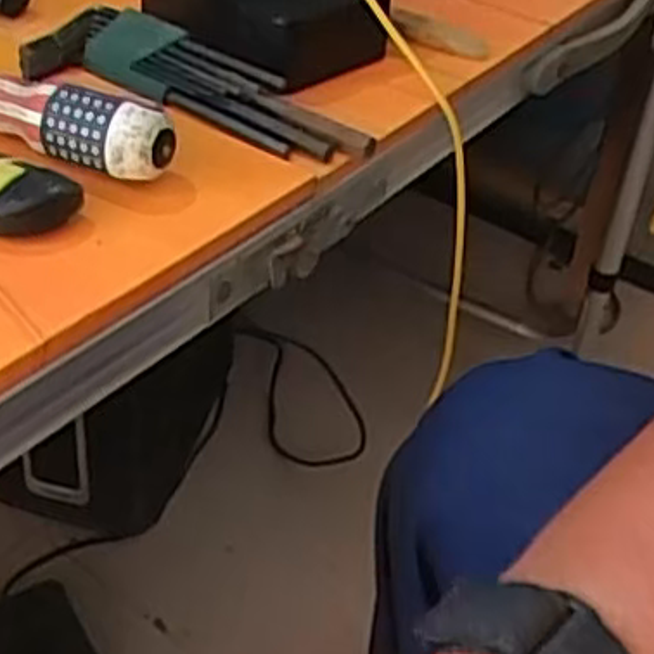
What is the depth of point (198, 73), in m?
0.49
